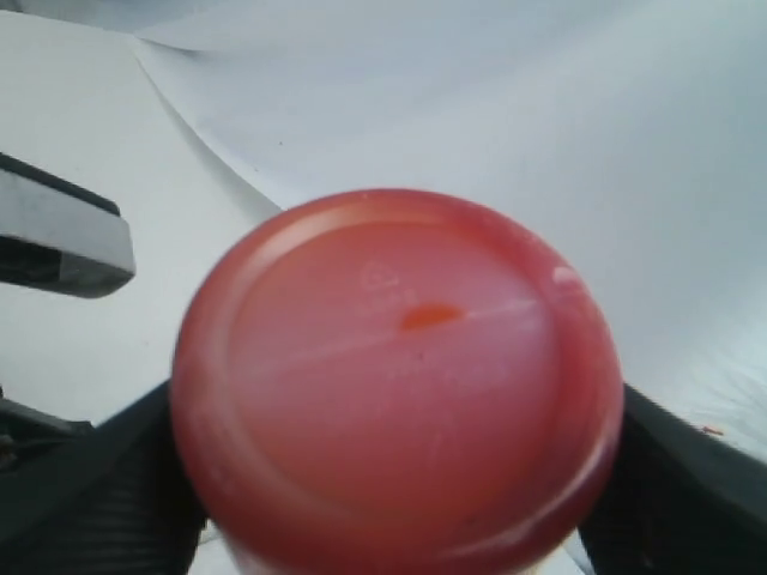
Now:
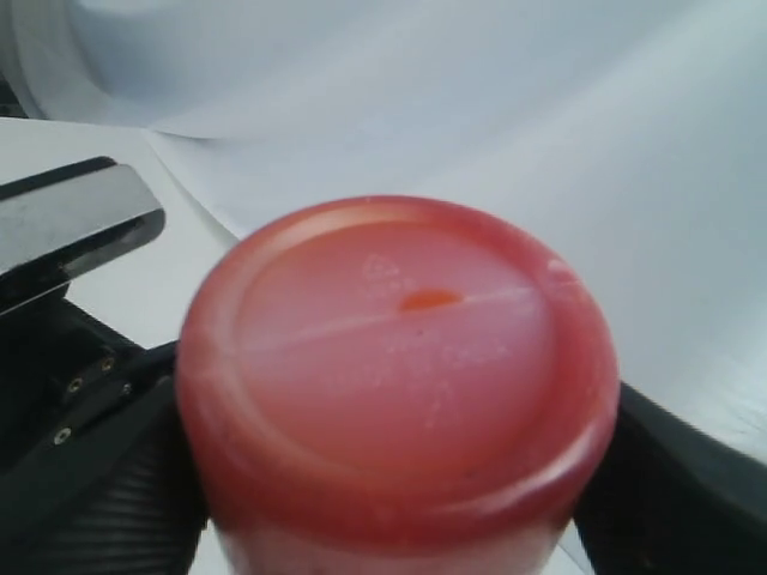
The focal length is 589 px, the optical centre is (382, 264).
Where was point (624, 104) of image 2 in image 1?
[655, 44]
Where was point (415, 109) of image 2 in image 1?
[425, 34]
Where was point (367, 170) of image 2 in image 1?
[367, 99]
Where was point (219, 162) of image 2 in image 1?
[209, 79]
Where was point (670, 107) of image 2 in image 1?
[705, 50]
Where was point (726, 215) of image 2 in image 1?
[751, 172]
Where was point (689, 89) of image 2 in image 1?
[728, 31]
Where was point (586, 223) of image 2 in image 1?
[598, 171]
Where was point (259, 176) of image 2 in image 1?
[251, 98]
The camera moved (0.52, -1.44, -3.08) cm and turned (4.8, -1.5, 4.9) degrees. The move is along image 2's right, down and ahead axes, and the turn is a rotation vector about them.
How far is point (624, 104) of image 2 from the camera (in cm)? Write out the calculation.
Same point in image 1: (655, 44)
Lens distortion: small
With the camera's turn undone = (655, 44) rotated by (-4.8, 1.5, -4.9) degrees = (648, 74)
Disparity in y = 74 - 104 = -30 px
Pixels from centre = 74 - 264 = -190 px
Depth = (focal length · move down - pixels from centre · move ahead) / disparity = (589 · (-1.44) - (-190) · (-3.08)) / (-30) = (-848.16 - 585.2) / (-30) = -1433.36 / (-30) = 47.8 cm
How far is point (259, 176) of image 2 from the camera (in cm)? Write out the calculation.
Same point in image 1: (251, 98)
Lens distortion: small
With the camera's turn undone = (251, 98) rotated by (-4.8, 1.5, -4.9) degrees = (258, 162)
Disparity in y = 162 - 176 = -14 px
Pixels from centre = 162 - 264 = -102 px
Depth = (focal length · move down - pixels from centre · move ahead) / disparity = (589 · (-1.44) - (-102) · (-3.08)) / (-14) = (-848.16 - 314.16) / (-14) = -1162.32 / (-14) = 83.0 cm
